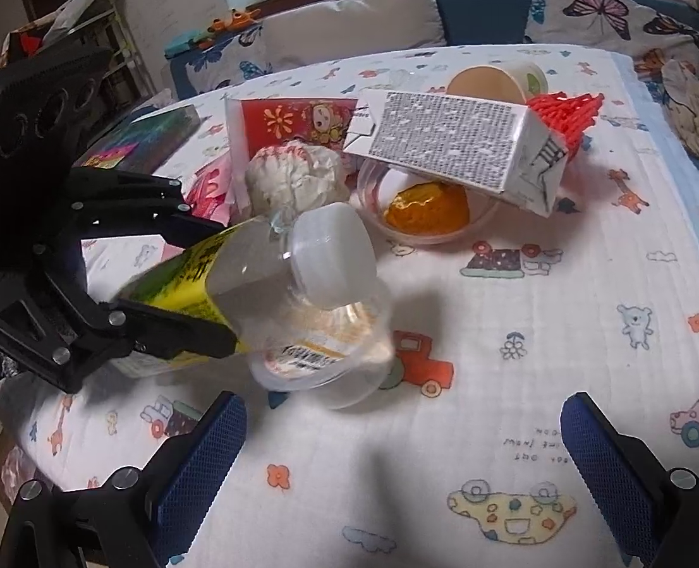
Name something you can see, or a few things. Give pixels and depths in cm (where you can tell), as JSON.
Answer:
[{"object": "grey carton", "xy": [451, 144], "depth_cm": 16.2}, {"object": "bottle", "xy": [267, 282], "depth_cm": 14.4}, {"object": "shallow clear lid", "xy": [331, 371]}]

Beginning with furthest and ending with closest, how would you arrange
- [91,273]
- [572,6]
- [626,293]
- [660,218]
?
[572,6], [91,273], [660,218], [626,293]

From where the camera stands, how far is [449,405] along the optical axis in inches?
6.42

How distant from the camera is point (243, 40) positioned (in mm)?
1212

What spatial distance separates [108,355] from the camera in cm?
12.8

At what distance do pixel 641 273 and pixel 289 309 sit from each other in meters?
0.187

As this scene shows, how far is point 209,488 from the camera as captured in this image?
0.283 ft

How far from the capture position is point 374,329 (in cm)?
15.0

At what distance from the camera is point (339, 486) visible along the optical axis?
0.152m

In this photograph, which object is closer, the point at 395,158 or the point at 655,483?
the point at 655,483

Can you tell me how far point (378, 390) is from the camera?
7.02 inches

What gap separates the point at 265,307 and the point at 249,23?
63.22 inches

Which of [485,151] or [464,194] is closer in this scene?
[485,151]

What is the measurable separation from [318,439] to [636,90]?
1.552ft

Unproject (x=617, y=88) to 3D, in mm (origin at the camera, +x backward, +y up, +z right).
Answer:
(-327, 229, 298)

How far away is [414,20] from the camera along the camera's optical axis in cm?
99.5

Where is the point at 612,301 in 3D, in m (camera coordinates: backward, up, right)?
(-0.169, -0.009, 0.135)

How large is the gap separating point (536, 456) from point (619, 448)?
7.4cm
